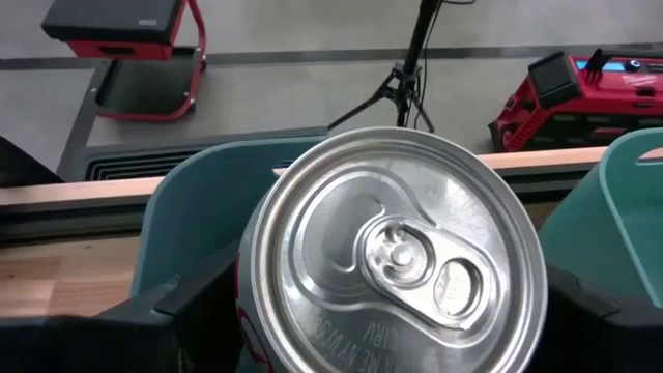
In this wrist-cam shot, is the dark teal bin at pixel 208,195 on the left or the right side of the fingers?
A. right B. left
B
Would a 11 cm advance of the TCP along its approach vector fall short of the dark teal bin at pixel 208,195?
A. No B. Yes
A
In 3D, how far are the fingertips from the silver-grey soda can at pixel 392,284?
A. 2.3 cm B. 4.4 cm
B
